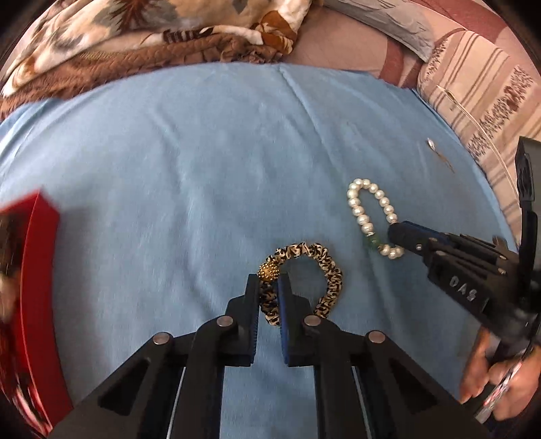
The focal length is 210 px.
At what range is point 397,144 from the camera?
0.23 m

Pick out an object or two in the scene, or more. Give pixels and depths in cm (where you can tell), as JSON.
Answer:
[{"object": "pearl bracelet", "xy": [358, 205]}, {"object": "brown patterned quilt", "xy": [153, 44]}, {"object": "blue cloth", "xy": [203, 169], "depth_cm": 16.2}, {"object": "red box", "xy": [37, 270]}, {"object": "leopard-print fabric bracelet", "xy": [324, 280]}, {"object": "striped pillow", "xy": [480, 101]}]

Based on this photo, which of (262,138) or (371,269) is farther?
(262,138)

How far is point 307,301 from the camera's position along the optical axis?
9.3cm

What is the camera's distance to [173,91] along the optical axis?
208 millimetres

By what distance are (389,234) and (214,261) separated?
0.14 metres

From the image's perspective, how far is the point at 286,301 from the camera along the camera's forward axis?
9.1cm

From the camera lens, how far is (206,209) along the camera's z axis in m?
0.15

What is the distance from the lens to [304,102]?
0.23m

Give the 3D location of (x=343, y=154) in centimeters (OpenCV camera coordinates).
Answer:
(7.9, -7.6, 20.0)

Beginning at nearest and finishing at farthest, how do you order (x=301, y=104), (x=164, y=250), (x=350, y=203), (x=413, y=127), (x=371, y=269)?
(x=164, y=250), (x=371, y=269), (x=350, y=203), (x=301, y=104), (x=413, y=127)

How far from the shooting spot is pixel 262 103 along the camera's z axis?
216 mm

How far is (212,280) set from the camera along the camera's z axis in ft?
0.42

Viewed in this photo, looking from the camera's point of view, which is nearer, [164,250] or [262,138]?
[164,250]

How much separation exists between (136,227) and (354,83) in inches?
16.67

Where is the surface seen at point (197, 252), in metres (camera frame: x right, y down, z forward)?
(-0.048, 0.017, 0.133)

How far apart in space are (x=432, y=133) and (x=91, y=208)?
21.74 inches

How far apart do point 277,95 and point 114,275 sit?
0.26 meters
